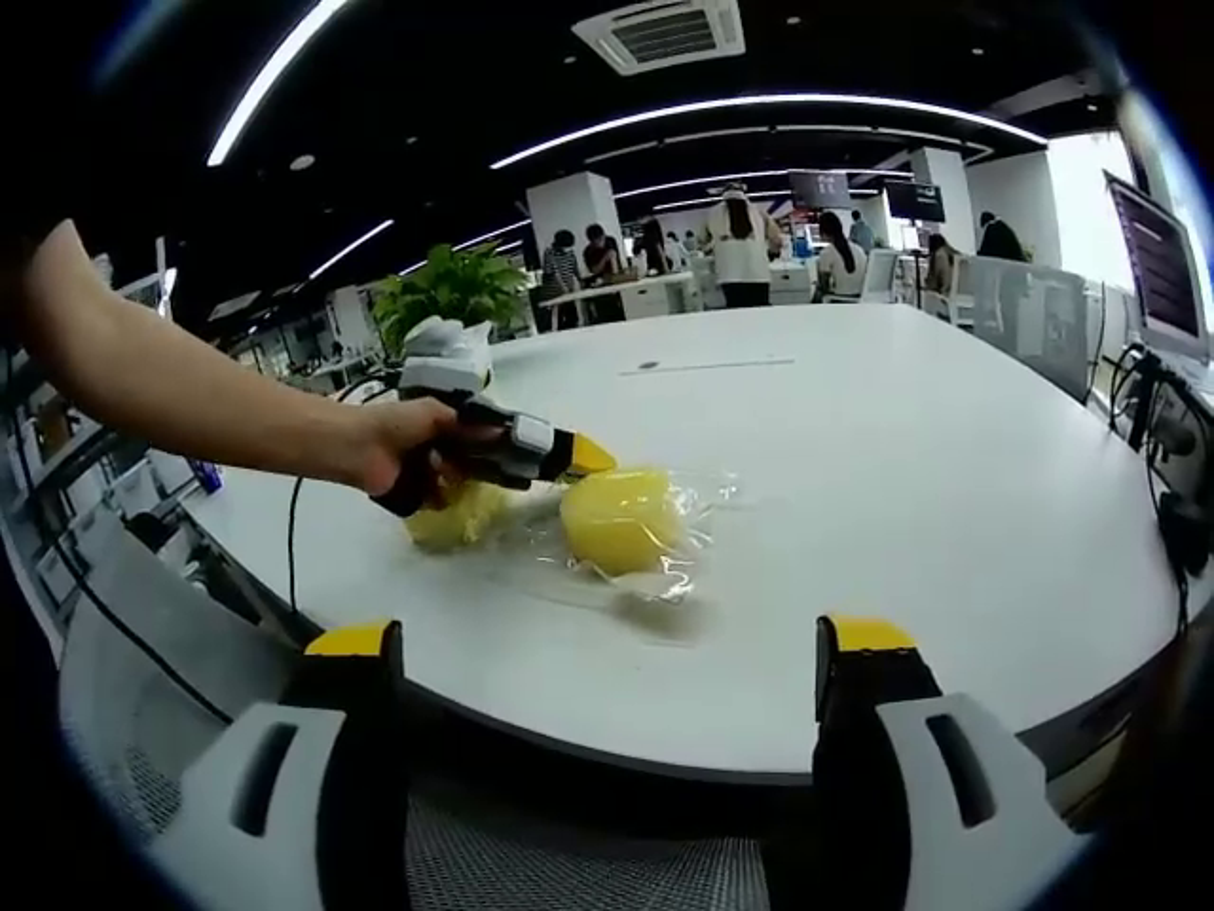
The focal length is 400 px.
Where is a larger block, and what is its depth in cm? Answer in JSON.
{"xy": [626, 515], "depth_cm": 25.0}
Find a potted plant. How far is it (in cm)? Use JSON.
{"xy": [456, 285], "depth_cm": 76.3}
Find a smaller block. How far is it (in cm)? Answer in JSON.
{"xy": [456, 515], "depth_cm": 30.9}
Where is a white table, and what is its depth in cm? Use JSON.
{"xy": [909, 475], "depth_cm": 26.3}
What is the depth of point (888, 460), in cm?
28.9
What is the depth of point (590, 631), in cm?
21.5
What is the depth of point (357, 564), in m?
0.31
